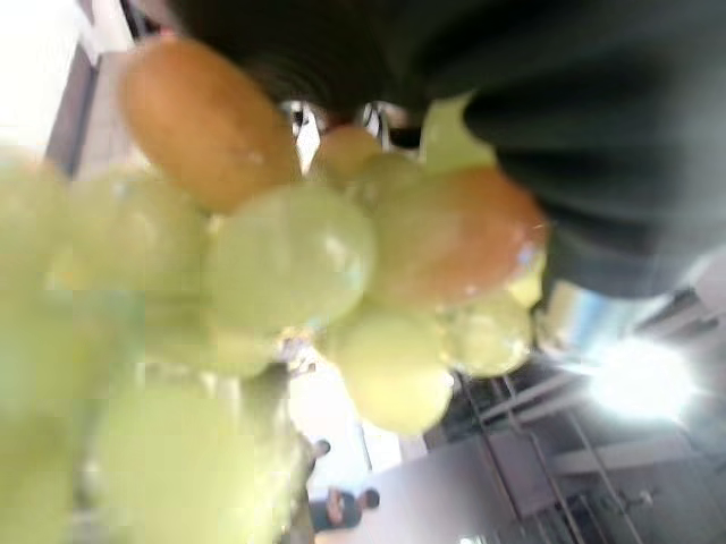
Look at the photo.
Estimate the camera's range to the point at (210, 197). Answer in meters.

The depth is 0.064 meters.

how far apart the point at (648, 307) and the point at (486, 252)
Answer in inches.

About 1.3 inches apart.

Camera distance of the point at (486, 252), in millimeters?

Roughly 65 millimeters.

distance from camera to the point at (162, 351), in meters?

Approximately 0.065 meters.

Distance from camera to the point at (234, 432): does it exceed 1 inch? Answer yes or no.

yes

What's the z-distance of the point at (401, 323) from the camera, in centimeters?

Depth: 7.8 centimeters.

